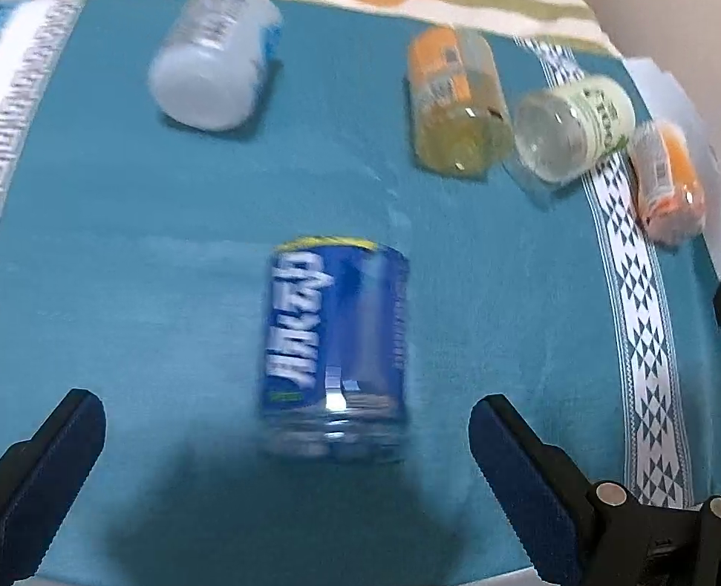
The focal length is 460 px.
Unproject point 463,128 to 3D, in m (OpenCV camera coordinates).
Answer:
(0.059, -0.090, 0.239)

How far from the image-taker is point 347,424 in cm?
15.8

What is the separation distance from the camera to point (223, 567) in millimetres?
178

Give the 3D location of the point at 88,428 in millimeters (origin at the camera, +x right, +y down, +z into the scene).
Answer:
(-63, 34, 92)

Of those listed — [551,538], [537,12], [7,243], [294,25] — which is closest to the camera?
[551,538]

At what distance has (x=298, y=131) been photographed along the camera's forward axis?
0.858 feet

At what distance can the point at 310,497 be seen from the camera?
0.656 ft

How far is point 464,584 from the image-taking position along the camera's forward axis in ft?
0.665

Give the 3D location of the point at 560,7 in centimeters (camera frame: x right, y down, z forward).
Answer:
(40.9, -53.1, 69.6)

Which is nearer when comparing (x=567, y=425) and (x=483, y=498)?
(x=483, y=498)

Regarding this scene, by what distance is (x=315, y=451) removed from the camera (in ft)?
0.517

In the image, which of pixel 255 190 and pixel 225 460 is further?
pixel 255 190

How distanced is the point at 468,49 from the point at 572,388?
0.212 metres

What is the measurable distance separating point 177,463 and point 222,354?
2.24 inches

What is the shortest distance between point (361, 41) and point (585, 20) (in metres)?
0.664

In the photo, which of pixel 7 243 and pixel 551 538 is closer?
pixel 551 538

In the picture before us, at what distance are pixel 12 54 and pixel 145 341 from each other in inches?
9.69

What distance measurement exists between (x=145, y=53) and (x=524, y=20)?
2.198 feet

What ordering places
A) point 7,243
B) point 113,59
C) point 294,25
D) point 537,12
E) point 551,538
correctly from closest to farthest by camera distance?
point 551,538, point 7,243, point 113,59, point 294,25, point 537,12

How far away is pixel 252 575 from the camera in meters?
0.180

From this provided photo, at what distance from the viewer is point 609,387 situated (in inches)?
10.43

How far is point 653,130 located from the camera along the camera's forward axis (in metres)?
0.301

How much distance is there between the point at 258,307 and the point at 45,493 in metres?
0.158
